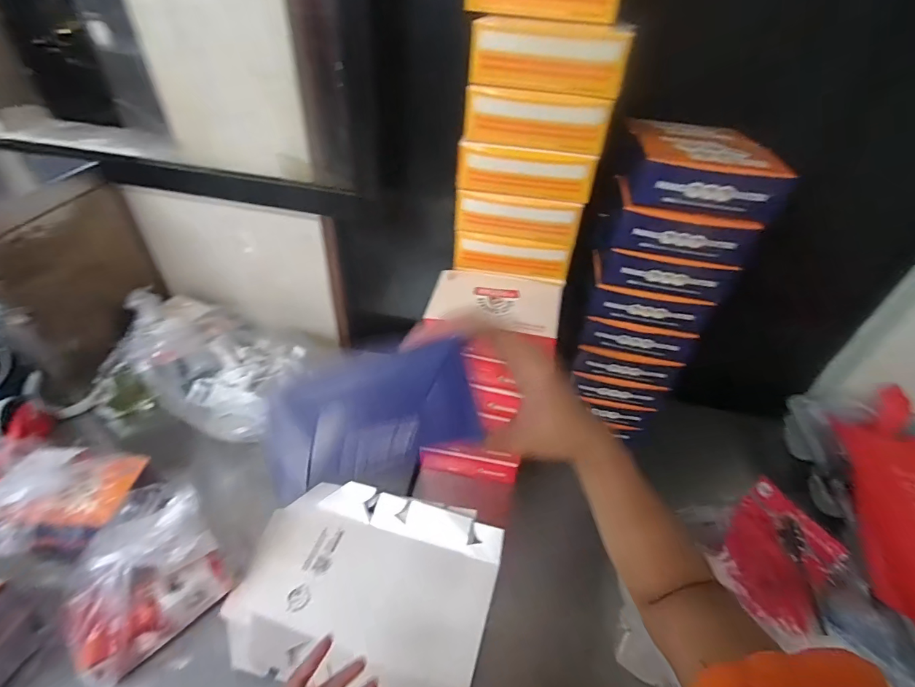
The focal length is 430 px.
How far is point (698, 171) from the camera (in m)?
0.570
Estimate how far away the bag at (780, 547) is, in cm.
66.0
